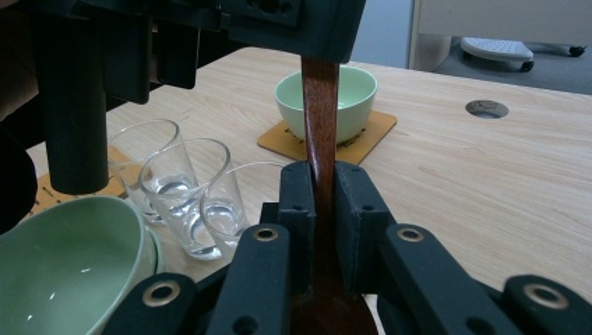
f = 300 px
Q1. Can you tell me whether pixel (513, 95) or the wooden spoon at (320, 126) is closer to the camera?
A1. wooden spoon at (320, 126)

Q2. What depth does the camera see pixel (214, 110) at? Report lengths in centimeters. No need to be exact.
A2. 50

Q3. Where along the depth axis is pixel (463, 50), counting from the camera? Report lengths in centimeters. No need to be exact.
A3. 196

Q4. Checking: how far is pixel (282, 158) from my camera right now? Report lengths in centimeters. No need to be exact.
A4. 37

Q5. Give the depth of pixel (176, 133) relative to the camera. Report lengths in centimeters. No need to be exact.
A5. 28

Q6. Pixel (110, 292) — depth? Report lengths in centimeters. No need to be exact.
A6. 23

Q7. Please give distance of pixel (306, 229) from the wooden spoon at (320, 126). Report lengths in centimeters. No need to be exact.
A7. 3

